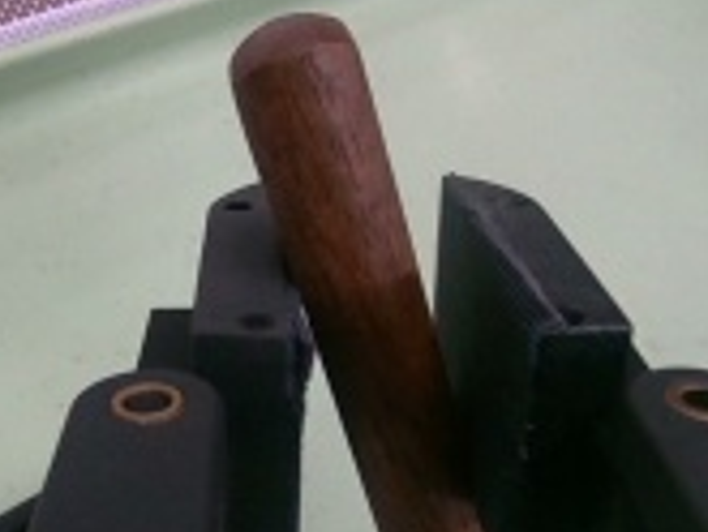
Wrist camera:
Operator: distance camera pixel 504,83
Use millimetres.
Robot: 238
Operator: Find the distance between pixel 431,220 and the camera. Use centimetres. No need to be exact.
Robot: 21
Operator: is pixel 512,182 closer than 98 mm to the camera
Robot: Nope
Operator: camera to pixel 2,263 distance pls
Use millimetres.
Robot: 146
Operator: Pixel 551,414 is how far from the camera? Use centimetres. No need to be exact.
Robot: 8
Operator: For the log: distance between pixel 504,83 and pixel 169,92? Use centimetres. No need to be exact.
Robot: 10
